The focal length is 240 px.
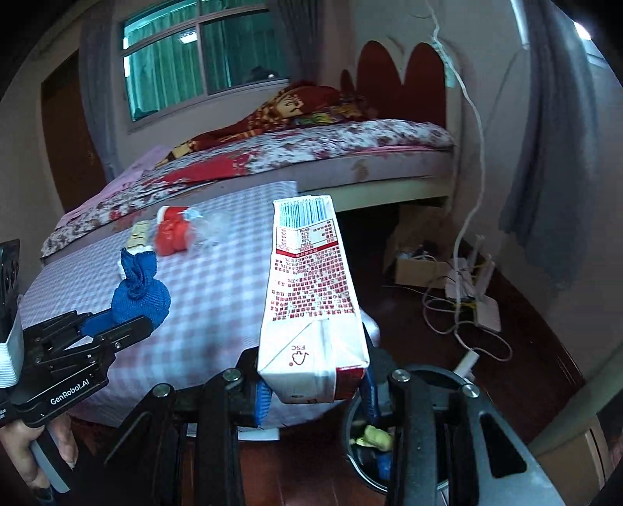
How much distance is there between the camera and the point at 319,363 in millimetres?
74

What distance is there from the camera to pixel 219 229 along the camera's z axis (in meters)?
0.377

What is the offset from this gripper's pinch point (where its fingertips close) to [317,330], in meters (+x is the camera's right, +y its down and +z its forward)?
(0.000, -0.015, -0.047)

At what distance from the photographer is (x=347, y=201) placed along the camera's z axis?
813 millimetres

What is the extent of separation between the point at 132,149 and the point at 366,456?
262.3 cm

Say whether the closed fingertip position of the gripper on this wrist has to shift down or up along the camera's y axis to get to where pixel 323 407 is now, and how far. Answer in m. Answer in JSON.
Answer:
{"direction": "down", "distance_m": 0.192}

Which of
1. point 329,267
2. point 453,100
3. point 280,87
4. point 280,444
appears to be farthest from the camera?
point 280,87

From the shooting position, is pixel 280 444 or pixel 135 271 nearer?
pixel 135 271

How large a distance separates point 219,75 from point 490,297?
254.1 centimetres

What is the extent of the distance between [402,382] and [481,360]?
73.1cm

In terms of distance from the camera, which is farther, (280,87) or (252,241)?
(280,87)

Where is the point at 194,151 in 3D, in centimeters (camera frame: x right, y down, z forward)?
(-73.9, -72.2, 123.2)

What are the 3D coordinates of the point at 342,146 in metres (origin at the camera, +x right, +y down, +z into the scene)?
(0.093, -0.393, 0.698)

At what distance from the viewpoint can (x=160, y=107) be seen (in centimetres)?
149.1

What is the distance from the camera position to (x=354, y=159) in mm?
713

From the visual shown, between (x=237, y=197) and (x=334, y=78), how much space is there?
1839 millimetres

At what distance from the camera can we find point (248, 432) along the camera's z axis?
42.1 cm

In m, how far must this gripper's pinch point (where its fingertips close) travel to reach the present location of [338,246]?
0.051

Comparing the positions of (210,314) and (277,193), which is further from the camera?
(277,193)

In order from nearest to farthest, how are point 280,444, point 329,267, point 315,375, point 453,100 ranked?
point 315,375 < point 329,267 < point 280,444 < point 453,100

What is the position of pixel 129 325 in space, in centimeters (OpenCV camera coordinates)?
(-13.8, 4.3, 13.7)

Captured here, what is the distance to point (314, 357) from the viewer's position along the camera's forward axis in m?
0.075

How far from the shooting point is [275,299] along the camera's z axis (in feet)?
0.311

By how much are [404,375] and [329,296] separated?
0.041m

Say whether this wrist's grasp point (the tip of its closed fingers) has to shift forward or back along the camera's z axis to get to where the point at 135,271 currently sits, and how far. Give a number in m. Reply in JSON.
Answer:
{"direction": "forward", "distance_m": 0.022}

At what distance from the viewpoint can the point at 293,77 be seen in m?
1.552

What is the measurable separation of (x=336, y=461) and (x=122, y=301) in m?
0.557
